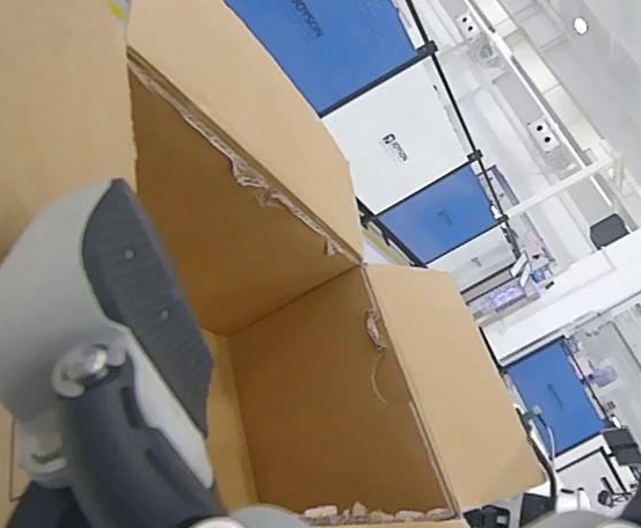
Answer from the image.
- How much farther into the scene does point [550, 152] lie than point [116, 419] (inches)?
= 302.4
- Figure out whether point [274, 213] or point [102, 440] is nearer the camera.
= point [102, 440]
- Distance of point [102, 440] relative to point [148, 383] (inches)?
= 0.4
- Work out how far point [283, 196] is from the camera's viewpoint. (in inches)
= 16.3
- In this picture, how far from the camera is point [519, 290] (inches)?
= 247.9
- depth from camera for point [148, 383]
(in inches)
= 3.5
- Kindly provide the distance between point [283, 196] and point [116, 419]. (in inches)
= 13.4
